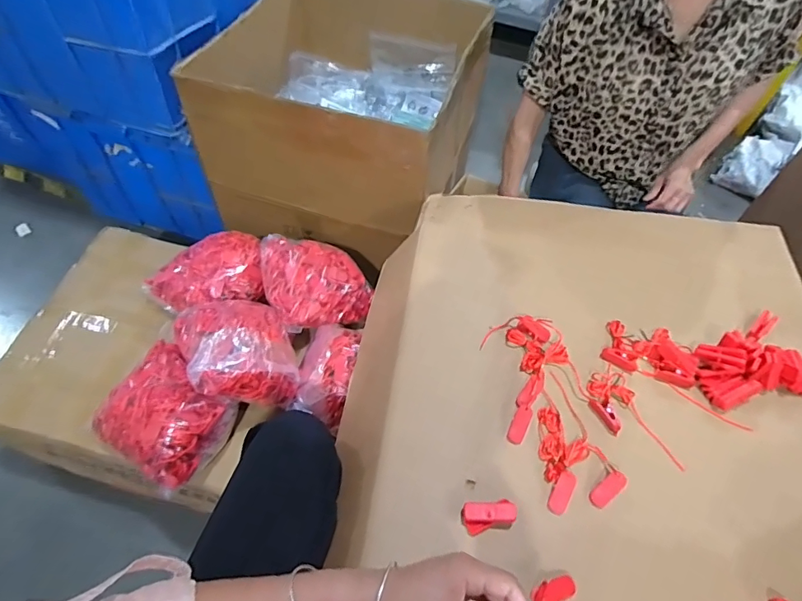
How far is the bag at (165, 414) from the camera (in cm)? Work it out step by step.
Edges: (180, 353), (100, 440)
Actual span ≈ 18.7 cm
Apparent span = √((180 − 100)² + (440 − 353)²) = 118 px
Focal length ≈ 470 px
Distance from the camera = focal length × actual span / apparent span = 470 × 18.7 / 118 = 74.5 cm
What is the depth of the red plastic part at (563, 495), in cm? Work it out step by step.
Edges: (570, 470), (553, 513)
Actual span ≈ 5.6 cm
Apparent span = √((570 − 553)² + (513 − 470)²) = 46 px
Distance from the camera = focal length × actual span / apparent span = 470 × 5.6 / 46 = 57.2 cm
